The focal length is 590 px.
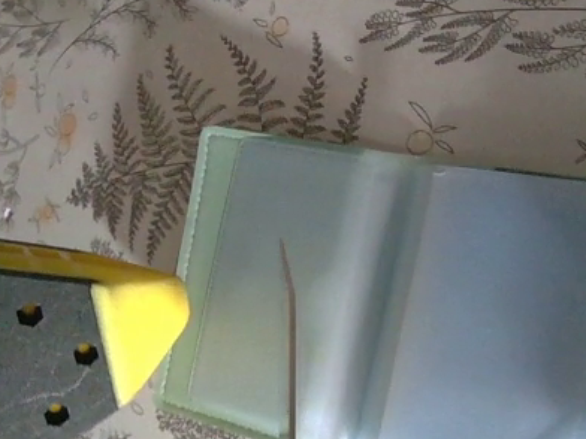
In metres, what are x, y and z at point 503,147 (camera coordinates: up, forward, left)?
(0.021, 0.174, -0.062)

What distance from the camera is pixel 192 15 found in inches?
9.73

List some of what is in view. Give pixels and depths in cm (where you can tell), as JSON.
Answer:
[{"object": "open card holder", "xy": [444, 327], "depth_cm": 16.4}, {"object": "single card", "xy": [292, 359]}]

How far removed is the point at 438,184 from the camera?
17.0 cm

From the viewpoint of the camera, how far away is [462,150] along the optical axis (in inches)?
7.10

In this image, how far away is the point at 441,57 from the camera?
187 millimetres

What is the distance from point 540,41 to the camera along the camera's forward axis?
172mm

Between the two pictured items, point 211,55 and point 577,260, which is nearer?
point 577,260

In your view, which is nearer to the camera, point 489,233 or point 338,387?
point 489,233

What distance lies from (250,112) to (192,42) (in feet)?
0.15

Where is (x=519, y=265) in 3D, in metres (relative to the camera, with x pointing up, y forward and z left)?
(-0.012, 0.155, -0.060)

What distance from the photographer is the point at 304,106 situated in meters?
0.21

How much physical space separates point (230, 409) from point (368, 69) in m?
0.13

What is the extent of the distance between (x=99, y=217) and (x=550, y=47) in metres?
0.20

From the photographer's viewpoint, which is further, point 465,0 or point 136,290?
point 465,0

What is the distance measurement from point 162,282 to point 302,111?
3.32 inches

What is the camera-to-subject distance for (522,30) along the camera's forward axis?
17.5 cm

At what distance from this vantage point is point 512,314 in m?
0.15
